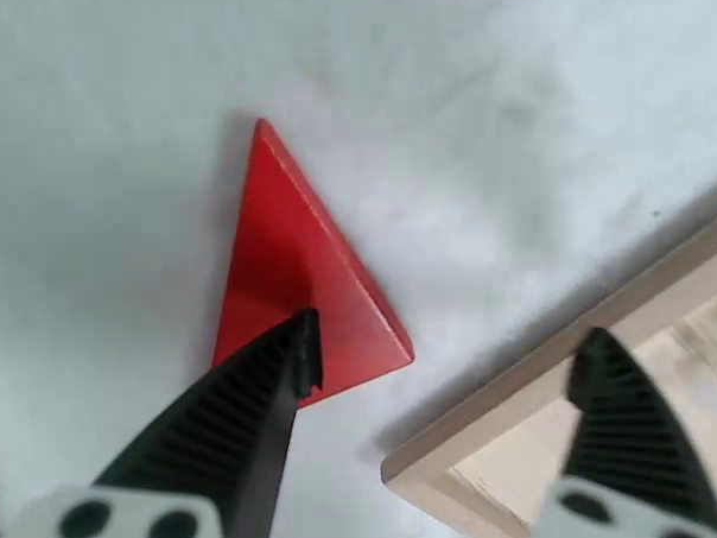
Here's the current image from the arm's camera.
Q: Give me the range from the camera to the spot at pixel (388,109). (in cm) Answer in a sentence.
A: From where the picture was taken, the spot at pixel (388,109) is about 11.5 cm away.
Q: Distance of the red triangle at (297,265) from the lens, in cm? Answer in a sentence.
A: The estimated depth of the red triangle at (297,265) from the camera is 13.0 cm.
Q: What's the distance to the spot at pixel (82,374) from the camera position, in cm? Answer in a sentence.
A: The range from the camera to the spot at pixel (82,374) is 15.3 cm.
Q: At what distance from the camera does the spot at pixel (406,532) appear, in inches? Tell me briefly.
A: The spot at pixel (406,532) sits 7.4 in from the camera.
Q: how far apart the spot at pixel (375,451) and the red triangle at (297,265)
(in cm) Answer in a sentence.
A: The distance separating the spot at pixel (375,451) and the red triangle at (297,265) is roughly 7.2 cm.
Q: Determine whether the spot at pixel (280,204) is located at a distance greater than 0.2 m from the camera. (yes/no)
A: No.
